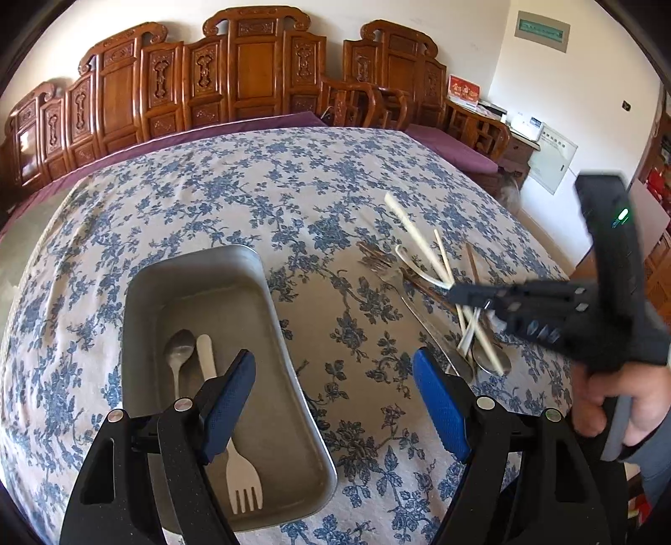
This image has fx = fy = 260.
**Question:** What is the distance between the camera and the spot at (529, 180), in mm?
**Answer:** About 1339 millimetres.

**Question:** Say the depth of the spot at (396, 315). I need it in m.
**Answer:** About 0.249 metres.

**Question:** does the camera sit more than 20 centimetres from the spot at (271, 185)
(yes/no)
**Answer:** Yes.

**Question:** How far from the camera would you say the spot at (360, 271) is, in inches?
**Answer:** About 11.1 inches.

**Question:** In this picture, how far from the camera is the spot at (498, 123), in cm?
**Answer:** About 93.9 centimetres.

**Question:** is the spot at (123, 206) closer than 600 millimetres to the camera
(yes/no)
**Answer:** Yes.

